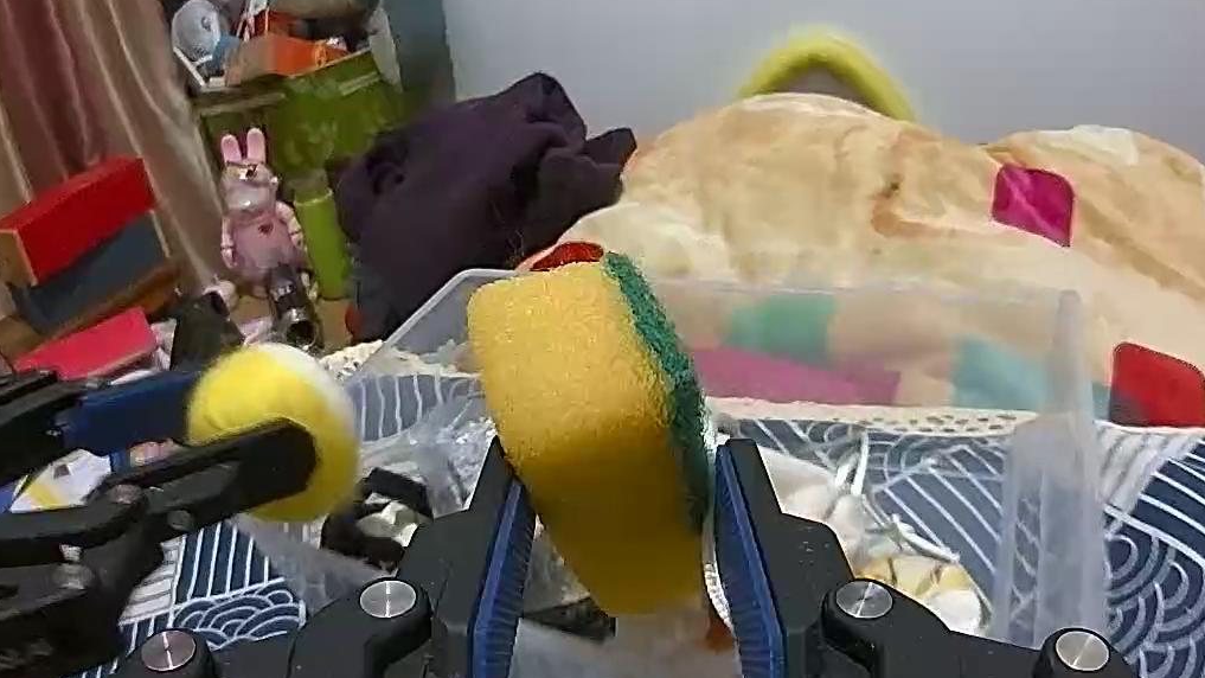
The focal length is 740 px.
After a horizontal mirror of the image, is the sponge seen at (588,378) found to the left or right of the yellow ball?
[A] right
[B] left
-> B
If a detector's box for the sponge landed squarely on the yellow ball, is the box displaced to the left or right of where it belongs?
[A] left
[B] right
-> A
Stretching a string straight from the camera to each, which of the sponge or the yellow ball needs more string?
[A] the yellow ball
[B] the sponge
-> A
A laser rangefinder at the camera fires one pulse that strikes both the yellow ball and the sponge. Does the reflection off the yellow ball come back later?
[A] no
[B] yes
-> B
